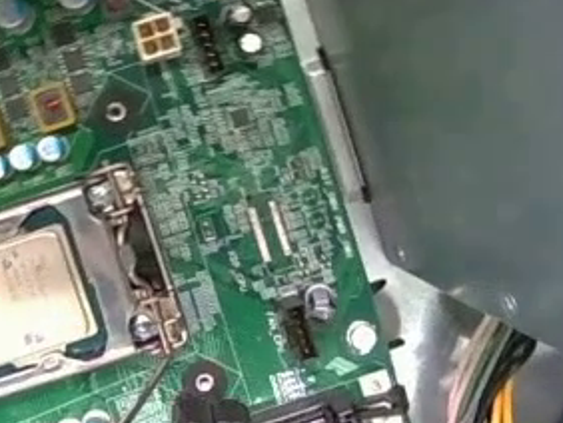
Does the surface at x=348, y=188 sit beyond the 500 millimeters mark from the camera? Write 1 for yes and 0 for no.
0
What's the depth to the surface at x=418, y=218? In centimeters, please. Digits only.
18.8
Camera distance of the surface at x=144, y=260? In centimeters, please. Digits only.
20.4
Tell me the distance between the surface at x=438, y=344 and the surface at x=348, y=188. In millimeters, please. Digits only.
52
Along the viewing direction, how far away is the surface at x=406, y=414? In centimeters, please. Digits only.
21.0
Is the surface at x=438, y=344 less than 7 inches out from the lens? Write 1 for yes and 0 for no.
0
